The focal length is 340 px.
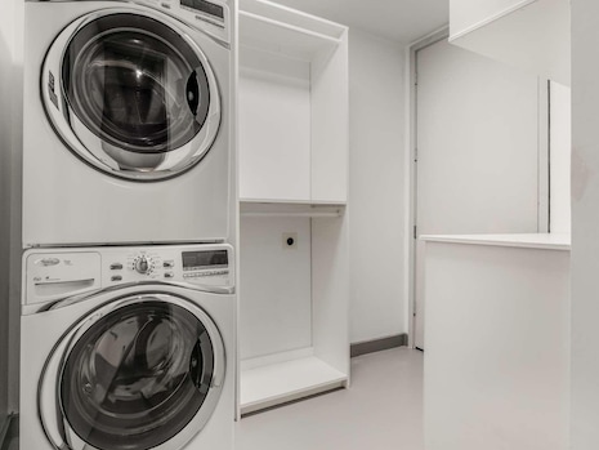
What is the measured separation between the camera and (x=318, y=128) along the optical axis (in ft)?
7.98

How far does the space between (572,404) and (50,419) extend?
4.48 feet

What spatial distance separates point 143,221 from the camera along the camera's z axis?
4.01ft

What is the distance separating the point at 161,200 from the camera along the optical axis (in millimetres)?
1246

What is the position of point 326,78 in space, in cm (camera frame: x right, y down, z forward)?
(18, -101, 233)

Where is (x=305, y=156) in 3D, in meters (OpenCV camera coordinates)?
(0.04, -0.51, 2.52)

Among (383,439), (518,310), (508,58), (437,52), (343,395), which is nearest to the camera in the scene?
(518,310)

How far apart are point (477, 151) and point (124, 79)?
2.25 metres

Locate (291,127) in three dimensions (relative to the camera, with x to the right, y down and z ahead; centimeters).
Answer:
(-6, -70, 244)

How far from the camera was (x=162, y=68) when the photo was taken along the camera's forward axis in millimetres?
1258

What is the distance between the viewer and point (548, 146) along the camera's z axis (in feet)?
6.60

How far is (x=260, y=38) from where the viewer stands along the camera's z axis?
217 centimetres

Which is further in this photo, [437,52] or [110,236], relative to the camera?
[437,52]

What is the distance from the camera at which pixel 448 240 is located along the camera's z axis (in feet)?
4.20

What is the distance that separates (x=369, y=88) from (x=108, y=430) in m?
2.67

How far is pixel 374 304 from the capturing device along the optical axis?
2820 millimetres

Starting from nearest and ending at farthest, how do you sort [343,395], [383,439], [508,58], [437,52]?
[508,58] < [383,439] < [343,395] < [437,52]

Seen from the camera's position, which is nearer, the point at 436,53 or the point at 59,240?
the point at 59,240

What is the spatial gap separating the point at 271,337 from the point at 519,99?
221 cm

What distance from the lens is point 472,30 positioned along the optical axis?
1120 millimetres

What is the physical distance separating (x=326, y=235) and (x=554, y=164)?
4.53 feet

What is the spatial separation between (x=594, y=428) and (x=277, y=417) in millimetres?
1584
